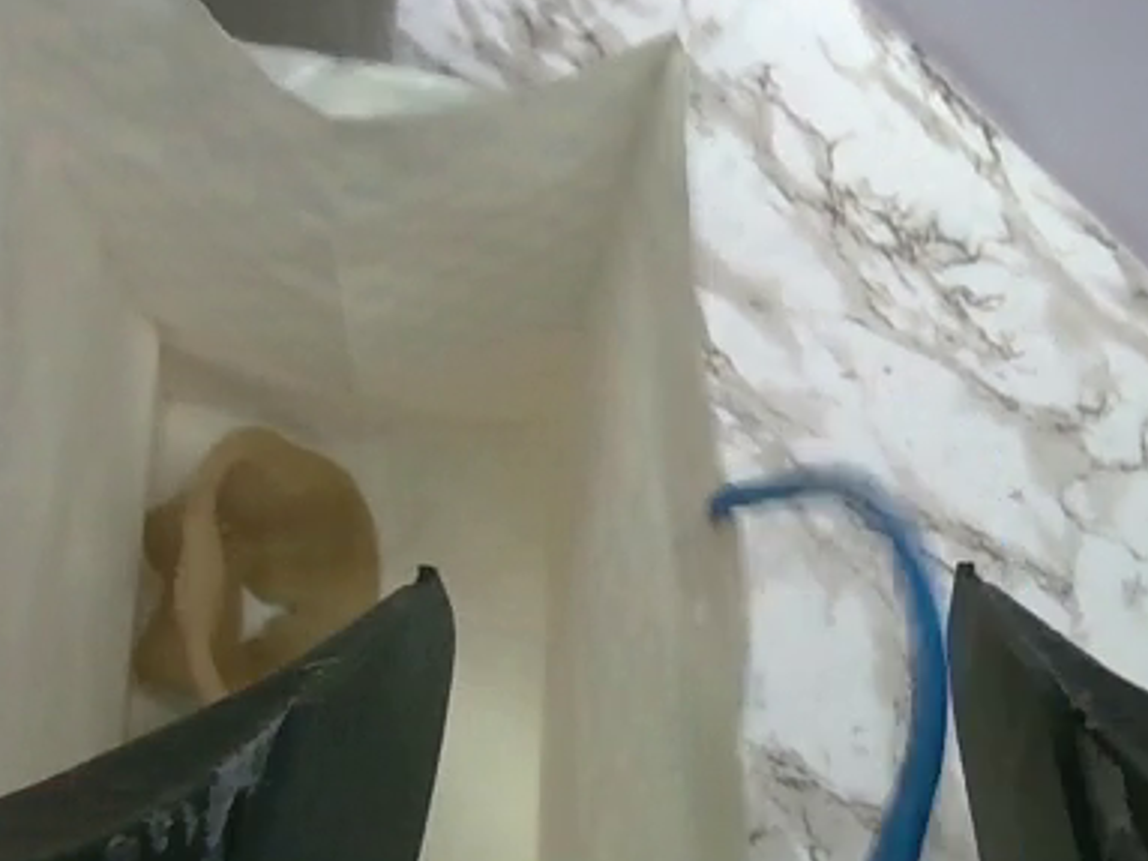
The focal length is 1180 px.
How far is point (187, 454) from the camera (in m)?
0.417
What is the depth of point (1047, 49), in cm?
60.5
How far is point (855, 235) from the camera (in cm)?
59.9
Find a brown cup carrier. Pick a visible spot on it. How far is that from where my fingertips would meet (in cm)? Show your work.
Where the fingertips would meet: at (697, 612), depth: about 14.9 cm
Brown cup carrier: at (268, 517), depth: about 41.7 cm
Forward = object depth - fingertip depth = 41.7 - 14.9 = 26.8 cm
Right of the fingertips: about -16.3 cm
Down from the fingertips: about 0.2 cm
Distance = sqrt(forward^2 + right^2 + down^2) = sqrt(26.8^2 + (-16.3)^2 + 0.2^2) = 31.4 cm
